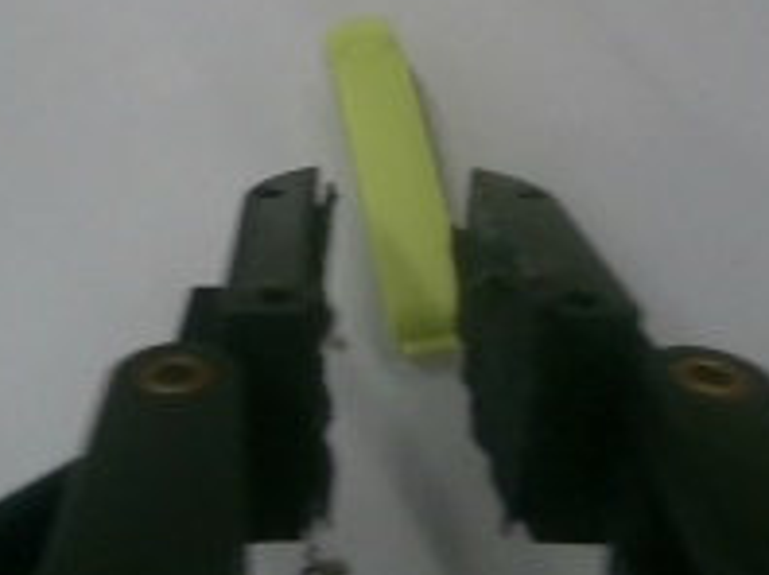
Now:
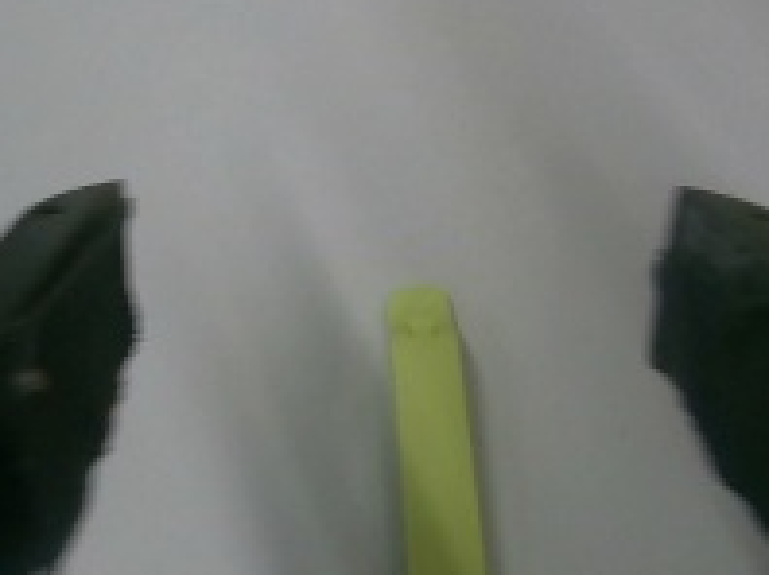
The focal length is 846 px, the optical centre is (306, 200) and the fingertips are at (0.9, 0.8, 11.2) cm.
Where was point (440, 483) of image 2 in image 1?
[397, 204]
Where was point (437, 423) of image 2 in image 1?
[391, 146]
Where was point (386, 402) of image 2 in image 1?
[341, 135]
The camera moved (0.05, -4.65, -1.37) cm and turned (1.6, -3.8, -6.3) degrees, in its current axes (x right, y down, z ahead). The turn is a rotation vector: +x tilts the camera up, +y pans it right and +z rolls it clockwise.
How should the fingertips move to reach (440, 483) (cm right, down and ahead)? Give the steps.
Match in image 1: (397, 204)
Lens distortion: small
With the camera's turn undone = (397, 204) rotated by (-1.6, 3.8, 6.3) degrees = (452, 241)
Parallax in y = 241 - 483 = -242 px
Pixels from centre = 241 - 200 = 41 px
Depth = (focal length × move down - pixels from centre × move ahead) / parallax = (846 × (-4.65) - 41 × (-1.37)) / (-242) = (-3933.9 - (-56.17)) / (-242) = -3877.73 / (-242) = 16.0 cm
Right of the camera = (x - centre x) × depth / focal length = (440 - 306) × 16.0 / 846 = 2.5 cm
Down from the camera = (y - centre y) × depth / focal length = (483 - 200) × 16.0 / 846 = 5.4 cm
From the fingertips = (right, down, depth) - fingertips = (2.5, 5.4, 16.0) - (0.9, 0.8, 11.2) = (1.6, 4.6, 4.8) cm
Would closing now pinch that exact spot? no
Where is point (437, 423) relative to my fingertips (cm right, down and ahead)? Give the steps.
Match in image 1: (391, 146)
Lens distortion: small
With the camera's turn undone = (391, 146) rotated by (-1.6, 3.8, 6.3) degrees = (452, 182)
Parallax in y = 182 - 423 = -241 px
Pixels from centre = 182 - 200 = -18 px
Depth = (focal length × move down - pixels from centre × move ahead) / parallax = (846 × (-4.65) - (-18) × (-1.37)) / (-241) = (-3933.9 - 24.66) / (-241) = -3958.56 / (-241) = 16.4 cm
Right of the camera = (x - centre x) × depth / focal length = (437 - 306) × 16.4 / 846 = 2.5 cm
Down from the camera = (y - centre y) × depth / focal length = (423 - 200) × 16.4 / 846 = 4.3 cm
From the fingertips = (right, down, depth) - fingertips = (2.5, 4.3, 16.4) - (0.9, 0.8, 11.2) = (1.6, 3.5, 5.2) cm
Would closing now pinch that exact spot? no
